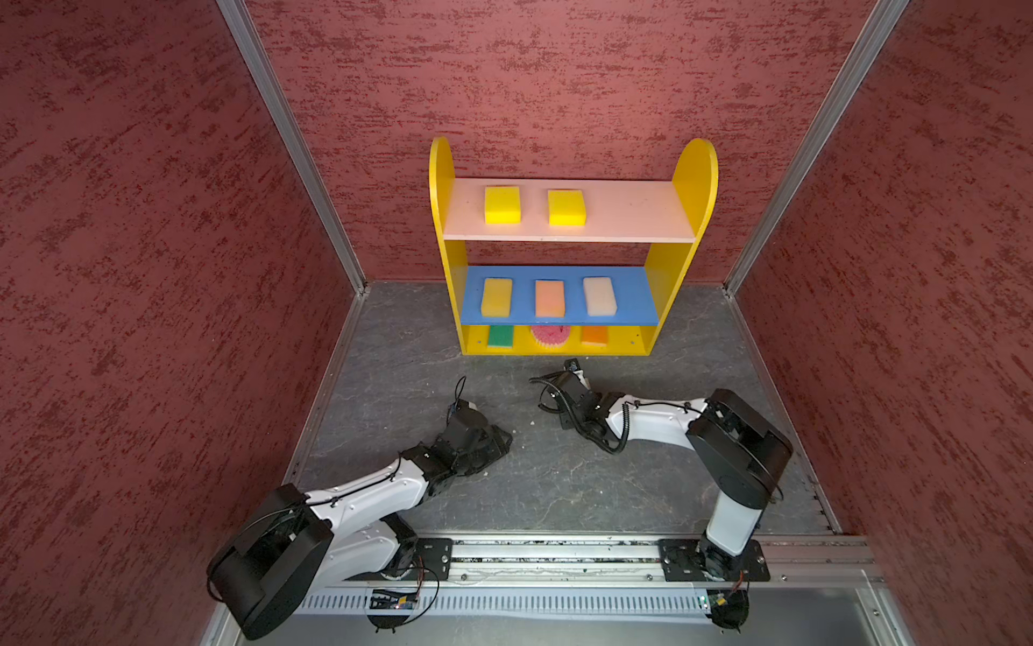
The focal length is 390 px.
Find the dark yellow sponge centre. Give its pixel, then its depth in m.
(496, 300), 0.980 m
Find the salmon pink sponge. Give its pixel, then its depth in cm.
(550, 294), 98.3 cm
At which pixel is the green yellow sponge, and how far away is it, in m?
(500, 336), 1.071 m
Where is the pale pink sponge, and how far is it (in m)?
(600, 295), 0.991 m
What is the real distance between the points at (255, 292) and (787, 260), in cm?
126.7
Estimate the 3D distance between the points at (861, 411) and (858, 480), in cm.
14.3
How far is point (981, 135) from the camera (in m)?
0.586
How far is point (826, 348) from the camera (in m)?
0.885
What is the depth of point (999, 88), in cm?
56.9
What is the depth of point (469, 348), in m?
1.064
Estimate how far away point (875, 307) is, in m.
0.761
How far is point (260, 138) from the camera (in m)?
0.821
